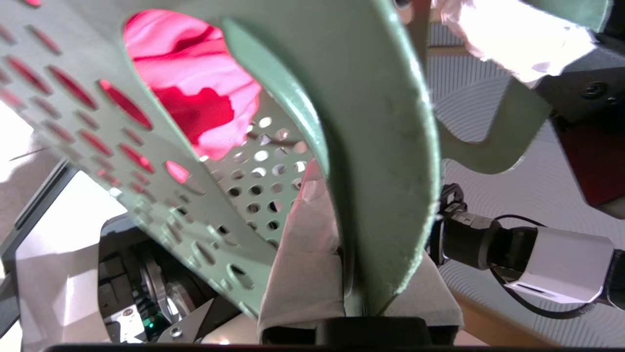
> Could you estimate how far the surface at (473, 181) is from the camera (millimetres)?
approximately 863 millimetres
